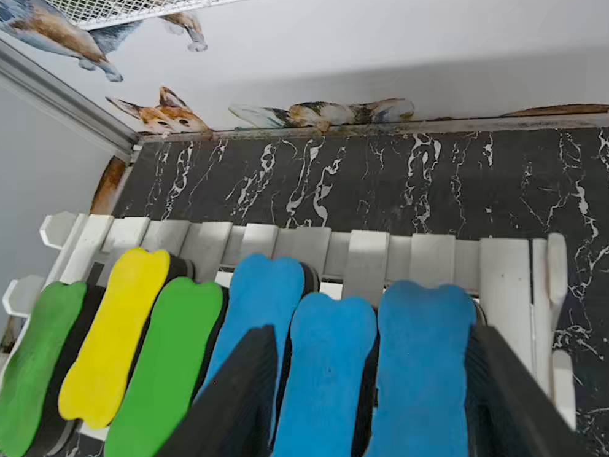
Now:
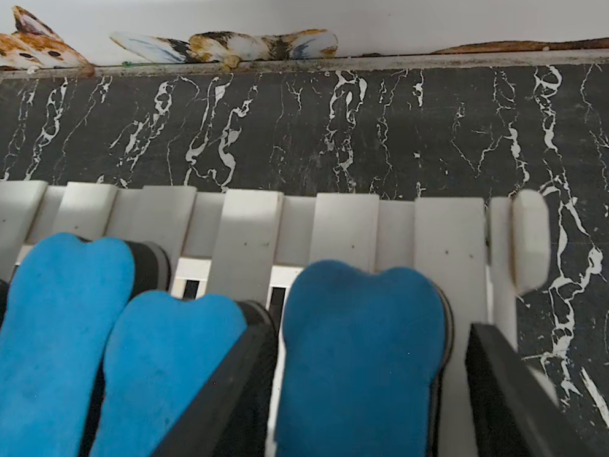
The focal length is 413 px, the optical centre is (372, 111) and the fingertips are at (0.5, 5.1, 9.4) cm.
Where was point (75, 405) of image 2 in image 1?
[275, 357]
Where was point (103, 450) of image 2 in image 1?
[293, 383]
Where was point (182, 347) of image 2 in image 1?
[336, 327]
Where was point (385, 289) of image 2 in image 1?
[439, 298]
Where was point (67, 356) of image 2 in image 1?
[268, 328]
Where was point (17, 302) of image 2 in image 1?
[235, 295]
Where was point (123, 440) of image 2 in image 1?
[305, 378]
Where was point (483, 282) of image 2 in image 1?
[526, 300]
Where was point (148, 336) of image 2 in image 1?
[315, 319]
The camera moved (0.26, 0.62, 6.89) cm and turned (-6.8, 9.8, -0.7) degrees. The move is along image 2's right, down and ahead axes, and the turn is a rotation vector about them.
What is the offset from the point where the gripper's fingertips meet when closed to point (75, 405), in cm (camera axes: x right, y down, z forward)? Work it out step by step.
Match in image 1: (275, 357)
Lens distortion: small
Corrected for the turn = (275, 357) rotated by (6.8, -9.8, 0.7) degrees = (202, 304)
Shift in x = 202 - 75 = 127 px
Pixels from centre = 202 - 372 = -170 px
Depth = (focal length * move right - pixels from centre * move ahead) / shift = (413 * 0.26 - (-170) * 6.89) / 127 = (107.38 - (-1171.3)) / 127 = 1278.68 / 127 = 10.1 cm
Right of the camera ~ -7.3 cm
Down from the camera ~ 6.7 cm
From the fingertips = (right, down, depth) - fingertips = (-7.3, 6.7, 10.1) - (0.5, 5.1, 9.4) = (-7.8, 1.6, 0.7) cm
If I closed now, would that point be between the fingertips? no
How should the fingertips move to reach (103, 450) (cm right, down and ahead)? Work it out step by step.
Match in image 1: (293, 383)
Lens distortion: small
Corrected for the turn = (293, 383) rotated by (6.8, -9.8, 0.7) degrees = (222, 327)
Shift in y = 327 - 450 = -123 px
Pixels from centre = 327 - 111 = 216 px
Depth = (focal length * move down - pixels from centre * move ahead) / shift = (413 * 0.62 - 216 * 6.89) / (-123) = (256.06 - 1488.24) / (-123) = -1232.18 / (-123) = 10.0 cm
Right of the camera ~ -6.5 cm
Down from the camera ~ 7.7 cm
From the fingertips = (right, down, depth) - fingertips = (-6.5, 7.7, 10.0) - (0.5, 5.1, 9.4) = (-7.0, 2.6, 0.6) cm
If I closed now, would that point be between the fingertips? no
